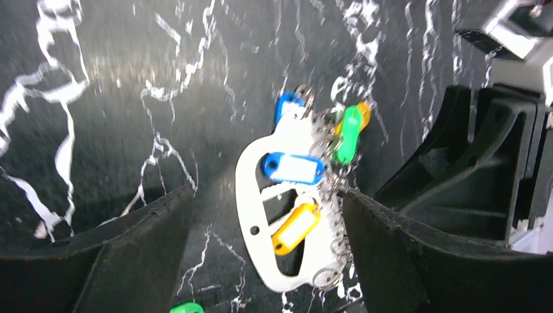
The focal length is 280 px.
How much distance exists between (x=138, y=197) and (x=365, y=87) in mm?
203

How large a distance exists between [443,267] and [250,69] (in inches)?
6.31

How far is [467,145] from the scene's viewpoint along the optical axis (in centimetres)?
22.6

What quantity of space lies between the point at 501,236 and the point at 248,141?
0.611 ft

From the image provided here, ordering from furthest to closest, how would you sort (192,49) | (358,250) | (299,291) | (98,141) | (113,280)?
(299,291) → (192,49) → (98,141) → (358,250) → (113,280)

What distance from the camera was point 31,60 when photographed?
12.8cm

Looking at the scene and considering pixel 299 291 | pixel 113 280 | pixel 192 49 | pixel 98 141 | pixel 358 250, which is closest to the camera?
pixel 113 280

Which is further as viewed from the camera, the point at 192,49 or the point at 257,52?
the point at 257,52

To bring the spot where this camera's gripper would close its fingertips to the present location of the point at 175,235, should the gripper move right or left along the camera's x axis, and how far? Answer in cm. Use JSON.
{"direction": "left", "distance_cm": 3.8}

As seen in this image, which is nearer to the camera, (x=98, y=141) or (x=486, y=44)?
(x=98, y=141)

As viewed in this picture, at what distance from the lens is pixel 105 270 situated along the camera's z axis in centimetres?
7.0

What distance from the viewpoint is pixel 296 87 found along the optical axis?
21.0cm

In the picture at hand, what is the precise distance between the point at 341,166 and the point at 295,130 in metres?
0.058

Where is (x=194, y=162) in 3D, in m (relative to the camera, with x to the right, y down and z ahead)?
(-0.048, 0.002, 0.175)

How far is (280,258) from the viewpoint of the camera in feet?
0.726

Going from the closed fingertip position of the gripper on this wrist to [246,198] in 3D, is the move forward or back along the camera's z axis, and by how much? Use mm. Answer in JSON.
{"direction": "forward", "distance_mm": 48}

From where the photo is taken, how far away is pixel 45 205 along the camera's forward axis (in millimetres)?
137

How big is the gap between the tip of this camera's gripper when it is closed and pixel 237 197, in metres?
0.049

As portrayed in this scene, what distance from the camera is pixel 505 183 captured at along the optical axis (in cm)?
18.2

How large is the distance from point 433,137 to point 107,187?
0.241 m

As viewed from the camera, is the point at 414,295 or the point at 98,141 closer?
the point at 414,295

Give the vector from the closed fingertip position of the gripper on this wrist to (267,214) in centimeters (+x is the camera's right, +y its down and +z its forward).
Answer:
(0.0, 2.3, 6.1)

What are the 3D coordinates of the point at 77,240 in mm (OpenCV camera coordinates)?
(-54, 23, 77)

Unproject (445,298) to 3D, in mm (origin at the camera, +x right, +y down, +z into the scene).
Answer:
(39, 31, 62)

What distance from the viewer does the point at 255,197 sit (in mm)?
201

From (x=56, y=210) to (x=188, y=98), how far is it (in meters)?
0.090

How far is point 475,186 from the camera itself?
0.191m
